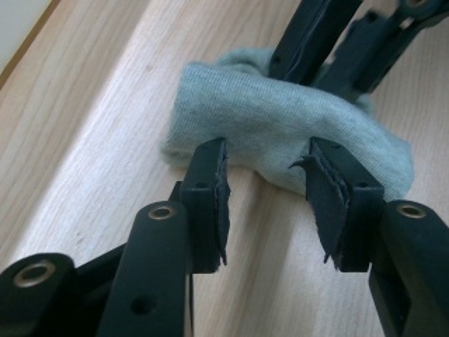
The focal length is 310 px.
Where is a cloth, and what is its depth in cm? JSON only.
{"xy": [242, 107], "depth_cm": 9.0}
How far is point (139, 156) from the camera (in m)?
0.131
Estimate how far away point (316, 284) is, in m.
0.118
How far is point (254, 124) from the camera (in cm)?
9.5
